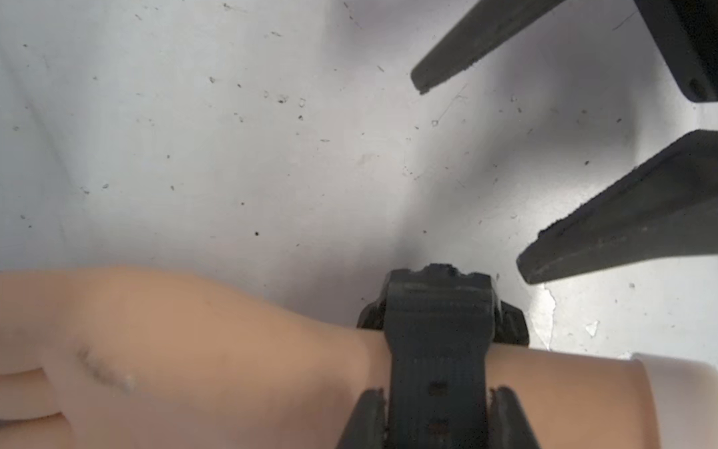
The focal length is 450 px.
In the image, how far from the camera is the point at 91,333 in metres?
0.121

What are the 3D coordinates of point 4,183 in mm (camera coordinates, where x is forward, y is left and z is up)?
(177, 118, 15)

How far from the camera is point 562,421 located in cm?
9.6

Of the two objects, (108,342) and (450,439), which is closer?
(450,439)

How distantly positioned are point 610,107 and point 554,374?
10.9 cm

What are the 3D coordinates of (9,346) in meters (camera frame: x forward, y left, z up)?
(0.139, 0.088, -0.028)

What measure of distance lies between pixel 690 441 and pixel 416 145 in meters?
0.115

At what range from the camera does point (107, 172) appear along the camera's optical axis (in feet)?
0.573

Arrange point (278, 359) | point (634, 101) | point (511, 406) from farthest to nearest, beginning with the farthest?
1. point (634, 101)
2. point (278, 359)
3. point (511, 406)

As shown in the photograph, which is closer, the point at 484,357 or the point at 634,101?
the point at 484,357

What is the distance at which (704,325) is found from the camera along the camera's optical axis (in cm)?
17.1

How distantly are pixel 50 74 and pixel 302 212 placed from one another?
9.5cm

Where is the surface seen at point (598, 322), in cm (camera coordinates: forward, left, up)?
(17.4, -9.7, -3.7)

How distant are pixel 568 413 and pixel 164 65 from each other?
161 mm

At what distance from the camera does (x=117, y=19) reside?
0.166 meters

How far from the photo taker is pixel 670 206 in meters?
0.097

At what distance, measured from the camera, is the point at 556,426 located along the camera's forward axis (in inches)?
3.79

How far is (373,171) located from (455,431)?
0.311ft

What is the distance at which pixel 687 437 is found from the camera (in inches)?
3.41

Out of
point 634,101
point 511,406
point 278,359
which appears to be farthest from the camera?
point 634,101

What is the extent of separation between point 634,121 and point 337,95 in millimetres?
117

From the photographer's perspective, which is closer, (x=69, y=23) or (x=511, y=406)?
(x=511, y=406)

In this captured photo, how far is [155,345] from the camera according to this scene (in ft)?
0.389
